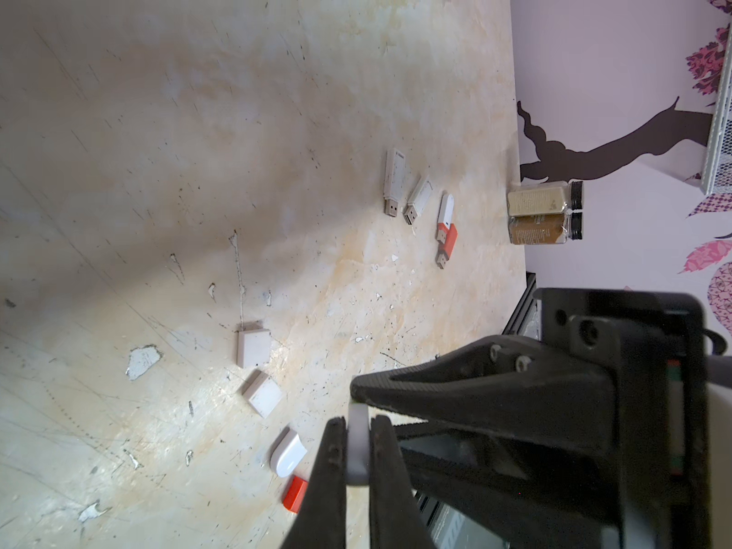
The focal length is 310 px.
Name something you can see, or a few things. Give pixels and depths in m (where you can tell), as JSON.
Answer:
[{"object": "red cap", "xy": [295, 493]}, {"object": "small white cover", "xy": [357, 450], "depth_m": 0.084}, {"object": "rounded white cap", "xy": [289, 454], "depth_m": 0.188}]

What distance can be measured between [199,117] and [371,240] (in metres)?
0.147

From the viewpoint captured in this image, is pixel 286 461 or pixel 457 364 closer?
pixel 457 364

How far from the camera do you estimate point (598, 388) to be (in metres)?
0.091

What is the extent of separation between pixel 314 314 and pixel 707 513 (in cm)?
17.8

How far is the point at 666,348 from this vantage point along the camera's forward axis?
9.2 centimetres

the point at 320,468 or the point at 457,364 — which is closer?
the point at 320,468

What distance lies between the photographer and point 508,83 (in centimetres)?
53.8

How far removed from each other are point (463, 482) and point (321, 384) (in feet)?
0.429

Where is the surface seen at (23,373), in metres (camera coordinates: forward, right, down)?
(0.102, -0.119, 0.032)

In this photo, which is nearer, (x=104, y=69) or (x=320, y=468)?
(x=320, y=468)

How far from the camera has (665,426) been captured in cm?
9.2

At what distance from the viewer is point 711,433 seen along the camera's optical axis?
0.303ft

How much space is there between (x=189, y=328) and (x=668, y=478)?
179 mm

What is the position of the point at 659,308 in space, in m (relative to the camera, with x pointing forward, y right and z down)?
(0.096, 0.087, 0.009)

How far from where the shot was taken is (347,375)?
9.33 inches

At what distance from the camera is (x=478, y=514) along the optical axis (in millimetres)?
101

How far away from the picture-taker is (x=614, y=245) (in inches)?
24.89
